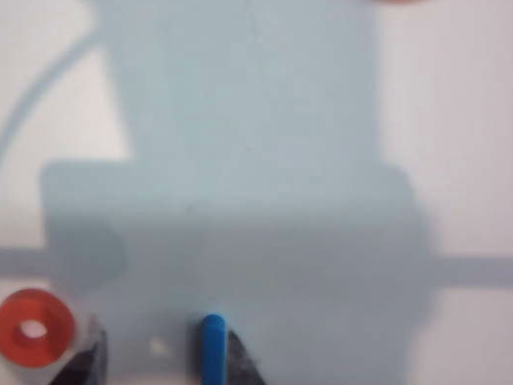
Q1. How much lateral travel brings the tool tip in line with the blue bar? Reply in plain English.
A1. Something like 11 mm right.

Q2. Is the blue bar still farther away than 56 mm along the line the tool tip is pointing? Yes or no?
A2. No.

